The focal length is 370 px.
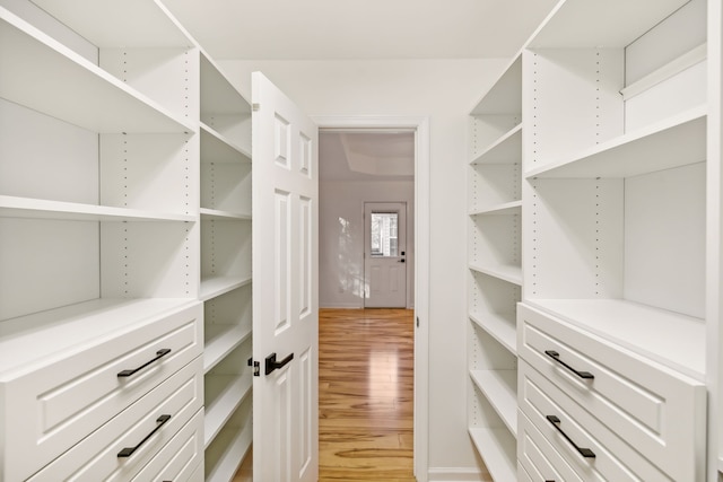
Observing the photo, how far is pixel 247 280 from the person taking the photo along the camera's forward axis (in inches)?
77.3

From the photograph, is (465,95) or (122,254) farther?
(465,95)

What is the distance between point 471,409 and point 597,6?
6.61 ft

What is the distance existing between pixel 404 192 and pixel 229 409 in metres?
5.50

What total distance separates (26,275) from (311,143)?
4.25ft

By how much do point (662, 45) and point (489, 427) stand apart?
6.54 feet

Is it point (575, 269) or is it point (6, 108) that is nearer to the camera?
point (6, 108)

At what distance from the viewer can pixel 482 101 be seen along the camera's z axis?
1.93 m

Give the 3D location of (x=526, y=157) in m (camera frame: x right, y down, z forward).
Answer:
(0.61, -0.31, 1.35)

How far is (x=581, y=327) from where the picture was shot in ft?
3.18

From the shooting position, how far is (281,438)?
161 cm

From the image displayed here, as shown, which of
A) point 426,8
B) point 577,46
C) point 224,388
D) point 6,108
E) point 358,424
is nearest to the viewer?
point 6,108

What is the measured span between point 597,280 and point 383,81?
1.58 meters

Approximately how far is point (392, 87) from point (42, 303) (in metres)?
1.95

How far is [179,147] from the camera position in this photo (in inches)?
53.6

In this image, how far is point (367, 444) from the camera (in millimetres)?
2514

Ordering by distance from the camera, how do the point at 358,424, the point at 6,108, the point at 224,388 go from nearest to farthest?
the point at 6,108 → the point at 224,388 → the point at 358,424

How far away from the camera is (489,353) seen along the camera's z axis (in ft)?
7.04

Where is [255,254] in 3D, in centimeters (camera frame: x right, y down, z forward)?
(-40, 5, 138)

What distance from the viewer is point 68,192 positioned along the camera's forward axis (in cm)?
124

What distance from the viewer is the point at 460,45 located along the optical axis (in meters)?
2.02

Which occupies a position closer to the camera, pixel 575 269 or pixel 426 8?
pixel 575 269

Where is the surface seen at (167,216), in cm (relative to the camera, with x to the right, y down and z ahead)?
(-63, -8, 120)
